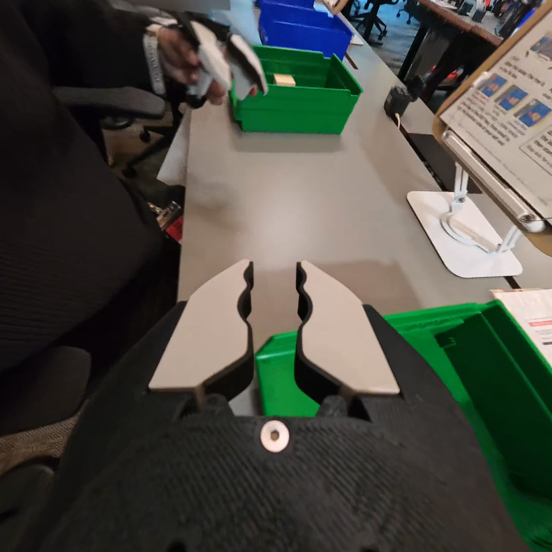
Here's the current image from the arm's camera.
Input: Is it the grey table at (298, 203) or the point at (109, 323) that's farther from the camera?
Output: grey table at (298, 203)
Input: Need to know the nearer one: the point at (309, 166) or the blue bin at (301, 30).
Output: point at (309, 166)
Input: Tell me the distance from the viewpoint to the green bin at (466, 343). Measure in cm. Leave out the unit.
Output: 31.1
